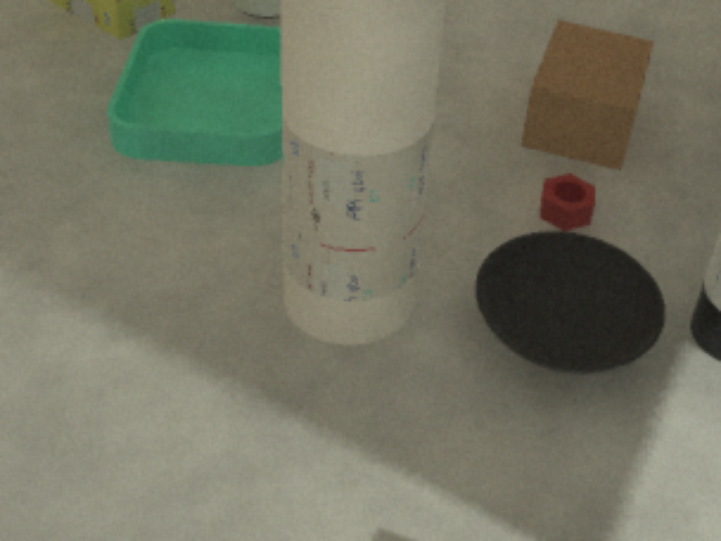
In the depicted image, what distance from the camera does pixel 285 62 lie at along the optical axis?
0.564 meters

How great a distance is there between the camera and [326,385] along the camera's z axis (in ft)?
2.163

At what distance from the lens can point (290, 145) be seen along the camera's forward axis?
0.597 meters

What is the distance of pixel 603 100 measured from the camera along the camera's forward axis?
2.577 ft

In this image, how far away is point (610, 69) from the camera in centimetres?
81.7

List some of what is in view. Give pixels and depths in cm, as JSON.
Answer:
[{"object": "nut", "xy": [568, 202], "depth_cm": 75.9}]

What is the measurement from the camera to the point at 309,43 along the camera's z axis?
535 millimetres
